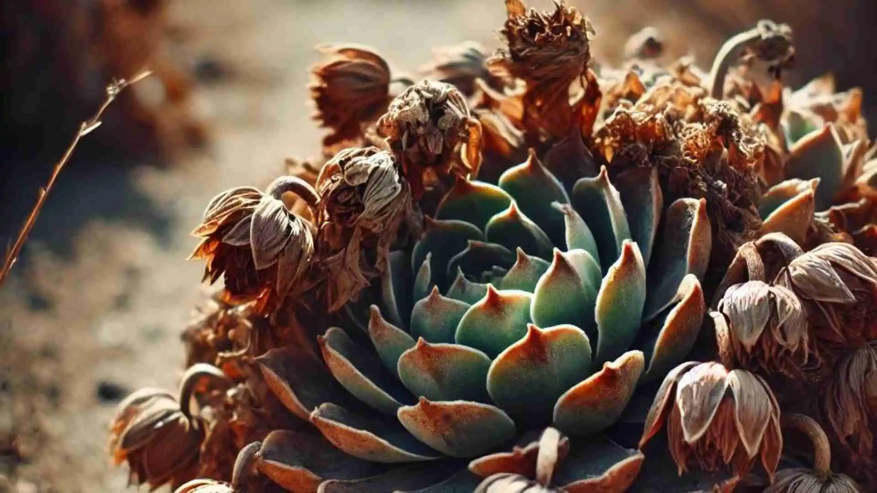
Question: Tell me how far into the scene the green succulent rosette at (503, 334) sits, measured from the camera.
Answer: Approx. 33.0 centimetres.

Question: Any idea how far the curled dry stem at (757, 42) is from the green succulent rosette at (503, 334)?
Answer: Approx. 10.9 centimetres.

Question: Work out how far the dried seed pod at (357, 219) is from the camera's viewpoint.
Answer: Approx. 33.2 centimetres.

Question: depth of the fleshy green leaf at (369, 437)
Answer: Approx. 32.6 centimetres.

